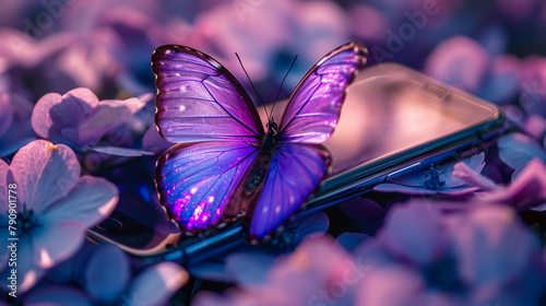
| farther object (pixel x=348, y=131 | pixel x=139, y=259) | pixel x=348, y=131 |
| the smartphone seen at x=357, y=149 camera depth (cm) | 25.9 |
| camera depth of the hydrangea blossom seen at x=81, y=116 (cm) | 24.5 |
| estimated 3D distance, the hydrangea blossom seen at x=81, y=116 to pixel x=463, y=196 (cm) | 11.9 |
